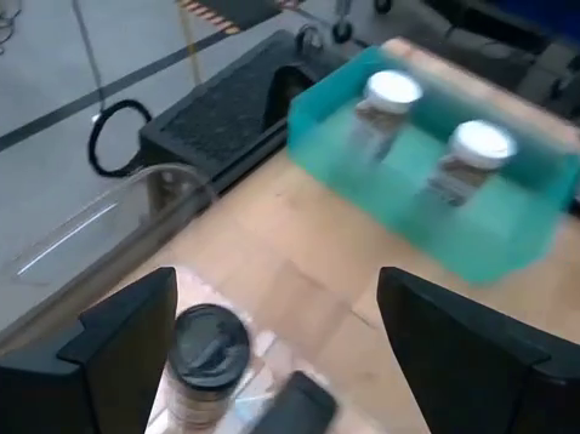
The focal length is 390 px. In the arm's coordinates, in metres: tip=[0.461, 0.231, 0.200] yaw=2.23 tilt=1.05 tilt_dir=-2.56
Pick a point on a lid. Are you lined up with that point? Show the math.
Lid: at (482, 141)
Where the gripper would land if it went straight down: (231, 394)
Gap right in the image ≈ 0.200 m
Gap up in the image ≈ 0.197 m
Image right, in the arm's axes = (cos(yaw), sin(yaw)) = (cos(2.23), sin(2.23)) = (-0.612, 0.790)
Image up, in the arm's axes = (-sin(yaw), cos(yaw)) = (-0.790, -0.612)
Move = gap right × image right + gap up × image up = 0.200 × (-0.612, 0.790) + 0.197 × (-0.790, -0.612) = (-0.278, 0.037) m
Target = tip + move = (0.461, 0.231) + (-0.278, 0.037) = (0.183, 0.268) m
Distance to move = √((-0.278)² + 0.037²) = 0.280 m
Lined up (within 0.02 m)? 0.280 ≥ 0.02, so no
